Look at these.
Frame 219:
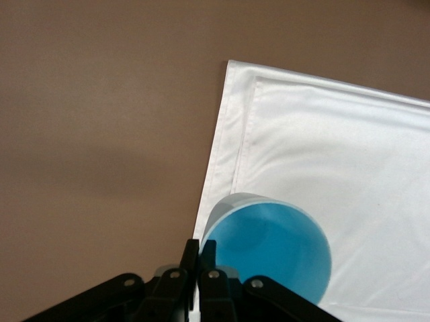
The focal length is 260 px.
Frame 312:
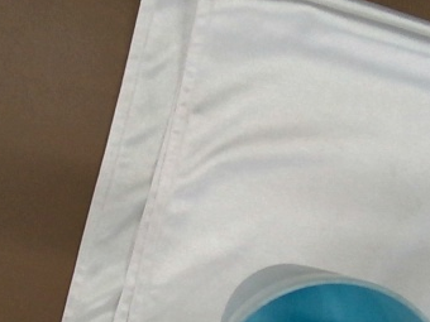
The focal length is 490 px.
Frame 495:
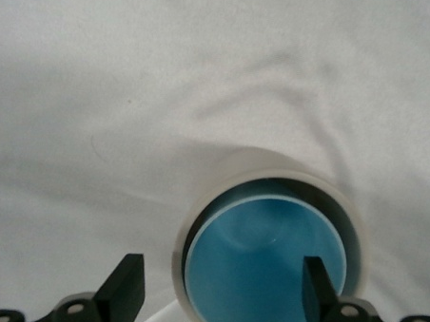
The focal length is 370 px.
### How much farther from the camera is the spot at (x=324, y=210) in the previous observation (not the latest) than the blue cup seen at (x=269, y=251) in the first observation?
0.183m

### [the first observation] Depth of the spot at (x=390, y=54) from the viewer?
0.386m

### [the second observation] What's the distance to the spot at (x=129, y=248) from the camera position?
0.398m

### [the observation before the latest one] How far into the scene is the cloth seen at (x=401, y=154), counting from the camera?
0.393m

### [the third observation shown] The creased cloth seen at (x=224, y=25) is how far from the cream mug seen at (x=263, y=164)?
0.095m

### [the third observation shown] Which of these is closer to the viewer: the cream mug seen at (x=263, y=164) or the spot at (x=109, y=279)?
The spot at (x=109, y=279)

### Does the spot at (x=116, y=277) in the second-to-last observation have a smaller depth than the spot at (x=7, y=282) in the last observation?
No

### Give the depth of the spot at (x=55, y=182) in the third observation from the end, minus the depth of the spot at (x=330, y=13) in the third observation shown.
0.155m

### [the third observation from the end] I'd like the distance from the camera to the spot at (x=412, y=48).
0.386m

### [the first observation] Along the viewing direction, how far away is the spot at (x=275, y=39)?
0.374m

